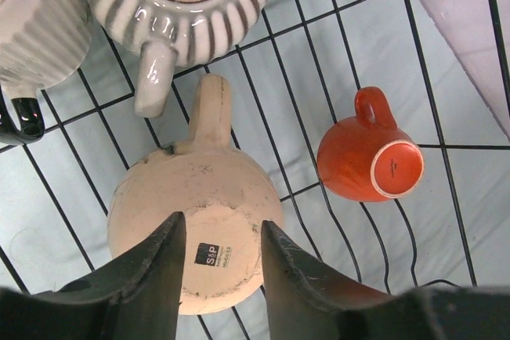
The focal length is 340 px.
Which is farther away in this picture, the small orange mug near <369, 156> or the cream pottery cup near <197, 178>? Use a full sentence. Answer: Of the small orange mug near <369, 156> and the cream pottery cup near <197, 178>, the camera is farther from the small orange mug.
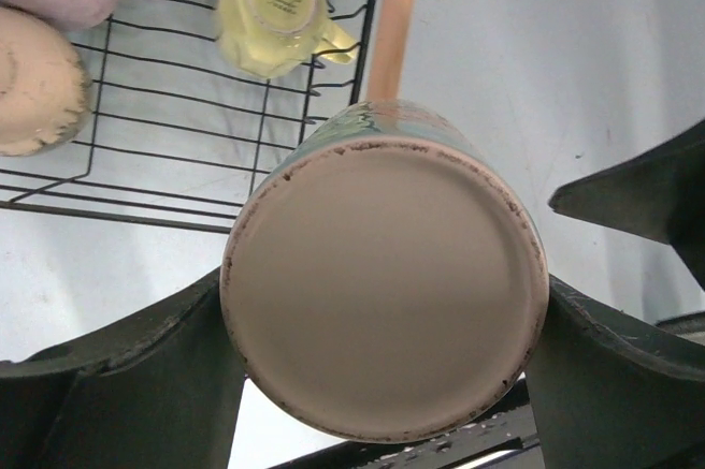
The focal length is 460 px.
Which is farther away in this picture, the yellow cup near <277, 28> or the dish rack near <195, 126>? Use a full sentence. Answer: Of the yellow cup near <277, 28> and the dish rack near <195, 126>, the camera is farther from the dish rack.
